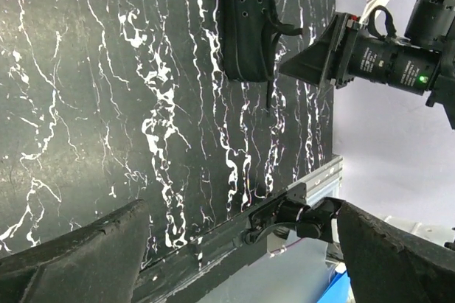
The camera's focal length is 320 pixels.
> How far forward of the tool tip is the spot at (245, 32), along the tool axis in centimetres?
Around 37.6 cm forward.
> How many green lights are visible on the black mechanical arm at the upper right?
One green light.
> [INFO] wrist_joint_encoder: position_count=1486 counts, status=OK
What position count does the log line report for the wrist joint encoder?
1486 counts.
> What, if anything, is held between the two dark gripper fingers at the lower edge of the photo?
The gripper does not appear to be holding anything.
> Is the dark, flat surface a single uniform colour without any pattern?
No, it is not.
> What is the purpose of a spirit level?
A spirit level is used to check whether a surface is horizontal or vertical.
